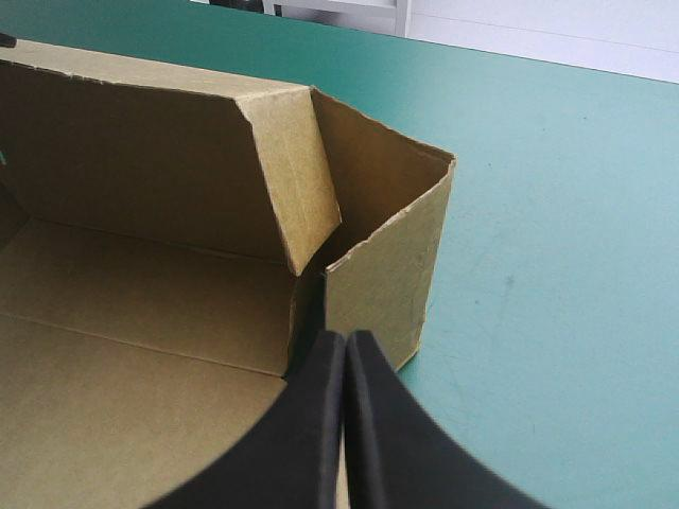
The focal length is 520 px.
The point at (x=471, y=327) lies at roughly 41 cm from the camera.
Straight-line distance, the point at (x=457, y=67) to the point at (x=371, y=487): 65 cm.
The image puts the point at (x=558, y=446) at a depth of 35 cm.
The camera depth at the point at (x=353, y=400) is 9 cm.
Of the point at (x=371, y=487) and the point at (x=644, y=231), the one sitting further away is the point at (x=644, y=231).
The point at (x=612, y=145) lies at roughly 55 cm from the camera.
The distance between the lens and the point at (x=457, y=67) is 65 cm.
